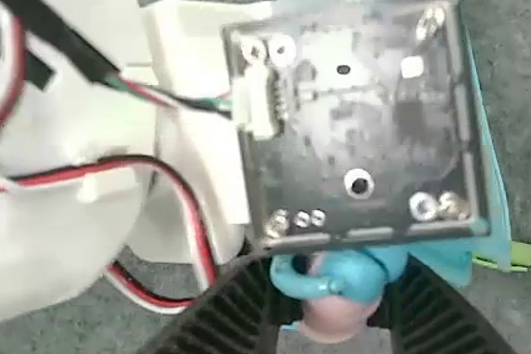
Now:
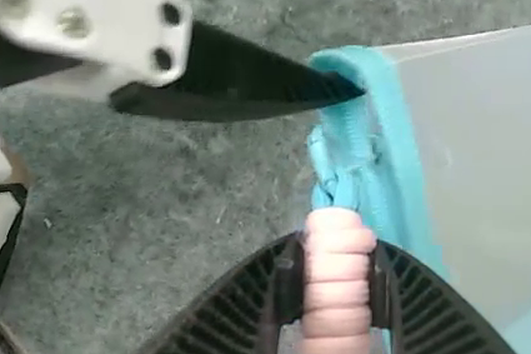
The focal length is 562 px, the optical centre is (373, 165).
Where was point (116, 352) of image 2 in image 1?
out of view
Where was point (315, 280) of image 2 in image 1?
moved
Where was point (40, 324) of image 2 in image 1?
out of view
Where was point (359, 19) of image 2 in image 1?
hidden
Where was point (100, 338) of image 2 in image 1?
out of view
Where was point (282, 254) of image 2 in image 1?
on the gripper
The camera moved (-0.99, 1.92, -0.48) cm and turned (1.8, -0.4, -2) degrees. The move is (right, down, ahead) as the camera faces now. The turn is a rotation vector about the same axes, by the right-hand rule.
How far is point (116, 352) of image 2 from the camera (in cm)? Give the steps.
Same point in image 1: out of view, so can't triangulate
Depth ≈ 28.1 cm
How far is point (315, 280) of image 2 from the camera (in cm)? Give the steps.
Same point in image 1: it moved, so can't triangulate
Depth ≈ 13.0 cm
